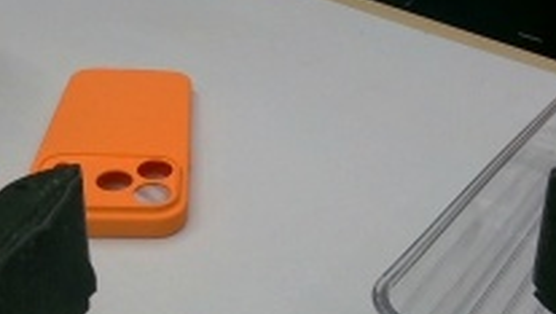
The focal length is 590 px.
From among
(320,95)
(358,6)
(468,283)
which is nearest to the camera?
(468,283)

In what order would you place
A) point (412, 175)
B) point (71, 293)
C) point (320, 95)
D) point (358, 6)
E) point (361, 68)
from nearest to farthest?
point (71, 293)
point (412, 175)
point (320, 95)
point (361, 68)
point (358, 6)

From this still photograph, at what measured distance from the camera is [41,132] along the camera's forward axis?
32.1 cm

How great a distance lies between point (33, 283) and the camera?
74 mm

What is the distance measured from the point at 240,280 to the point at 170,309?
0.105ft

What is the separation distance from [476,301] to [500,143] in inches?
5.80

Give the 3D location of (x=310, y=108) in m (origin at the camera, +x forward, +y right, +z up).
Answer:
(0.376, 0.021, 0.031)

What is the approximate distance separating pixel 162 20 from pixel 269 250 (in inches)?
11.40

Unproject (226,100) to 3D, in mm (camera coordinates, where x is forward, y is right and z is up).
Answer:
(374, -33, 36)

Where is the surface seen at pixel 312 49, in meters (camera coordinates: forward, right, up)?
(0.460, 0.027, 0.084)

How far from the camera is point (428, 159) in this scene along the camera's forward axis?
0.336m

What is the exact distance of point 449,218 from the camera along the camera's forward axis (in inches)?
6.51

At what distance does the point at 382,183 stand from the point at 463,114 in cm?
11.1

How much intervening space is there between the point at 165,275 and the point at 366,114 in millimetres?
188

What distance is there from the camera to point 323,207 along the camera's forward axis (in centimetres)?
28.7

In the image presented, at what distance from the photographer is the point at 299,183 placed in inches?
11.93

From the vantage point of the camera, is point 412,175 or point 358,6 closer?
point 412,175

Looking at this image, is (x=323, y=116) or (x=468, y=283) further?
(x=323, y=116)

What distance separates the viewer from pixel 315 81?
41.0cm

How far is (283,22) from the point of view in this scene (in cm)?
50.6

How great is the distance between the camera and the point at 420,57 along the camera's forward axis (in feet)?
1.529

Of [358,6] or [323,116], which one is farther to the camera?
[358,6]

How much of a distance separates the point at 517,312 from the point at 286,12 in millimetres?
361
